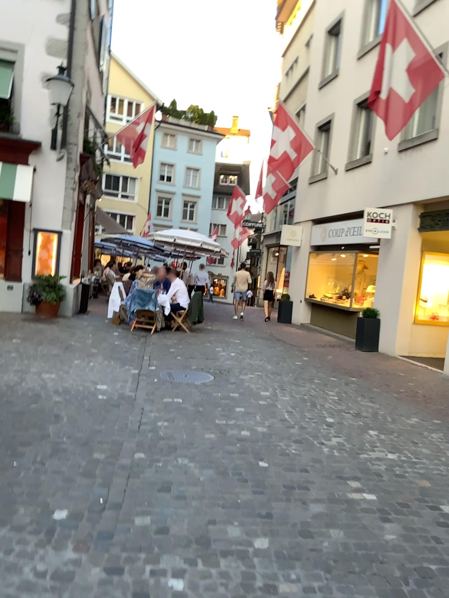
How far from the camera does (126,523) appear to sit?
272cm

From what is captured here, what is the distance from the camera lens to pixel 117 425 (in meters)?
4.28

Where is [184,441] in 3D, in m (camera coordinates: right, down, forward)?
(-0.32, 1.23, 4.08)

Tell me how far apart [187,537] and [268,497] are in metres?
0.72

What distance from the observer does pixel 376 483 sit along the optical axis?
138 inches

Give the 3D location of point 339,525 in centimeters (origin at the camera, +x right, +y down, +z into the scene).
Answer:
(67, 135, 286)

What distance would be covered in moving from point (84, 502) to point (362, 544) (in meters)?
1.59

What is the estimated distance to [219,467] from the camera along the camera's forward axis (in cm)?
360

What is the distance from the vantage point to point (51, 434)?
389 centimetres

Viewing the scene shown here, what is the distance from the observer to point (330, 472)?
3.65 metres

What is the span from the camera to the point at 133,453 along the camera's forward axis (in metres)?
3.73

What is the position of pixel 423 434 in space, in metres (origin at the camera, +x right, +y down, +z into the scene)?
(1.92, 1.37, 4.76)

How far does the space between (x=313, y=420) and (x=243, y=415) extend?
27.6 inches

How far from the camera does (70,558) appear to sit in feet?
7.66

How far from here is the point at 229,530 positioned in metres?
2.72
